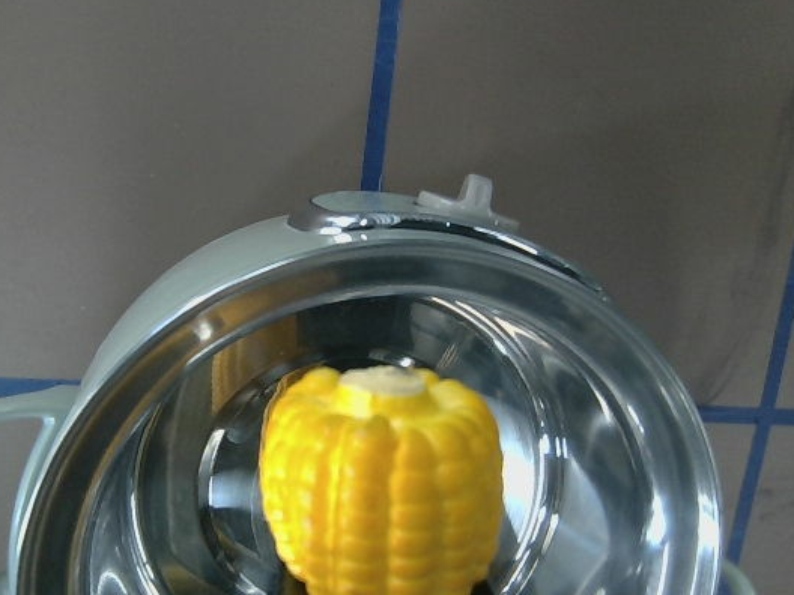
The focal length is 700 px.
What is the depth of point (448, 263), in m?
0.216
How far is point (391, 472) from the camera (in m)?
0.125
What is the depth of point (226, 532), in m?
0.311
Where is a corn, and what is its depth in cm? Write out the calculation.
Pixel: (381, 463)
Opposite edges: (274, 534), (497, 534)
Size in pixels = 497 − 274 = 223 px
True size ≈ 4.3 cm
Distance from the camera = focal length × true size ÷ size in pixels = 700 × 4.3 ÷ 223 = 13.5 cm
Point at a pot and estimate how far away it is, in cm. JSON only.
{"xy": [184, 364], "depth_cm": 21.2}
